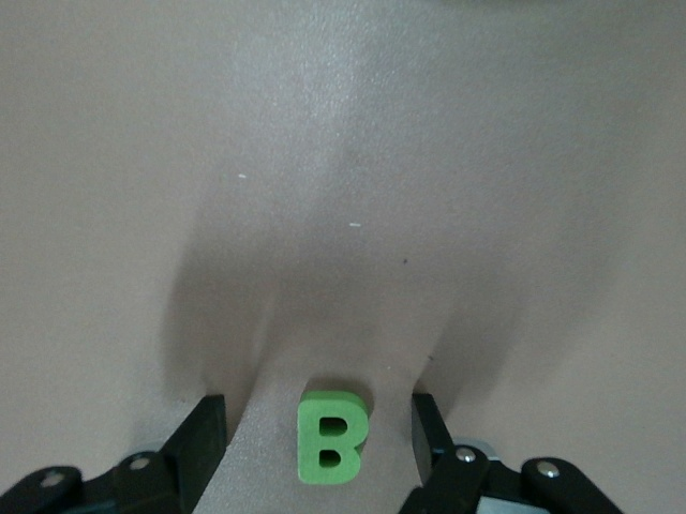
Input: how far away is point <154, 338> from the camera in this shot
In inches, please. Use a full sentence.
Output: Point <154, 338> is at a depth of 5.8 inches.
Input: Point <147, 185> closer than 10 inches to the lens?
Output: Yep
Input: Under 11 inches from the camera, point <500, 118>?
Output: Yep
Input: Give me the direct distance from point <154, 338> to point <291, 436>. In inches, please. Use a full sentence.
Output: The real-world distance between point <154, 338> and point <291, 436> is approximately 2.4 inches.
Input: Find the depth of point <291, 436>. In inches, please. Use a full sentence.
Output: The distance between the lens and point <291, 436> is 6.0 inches.
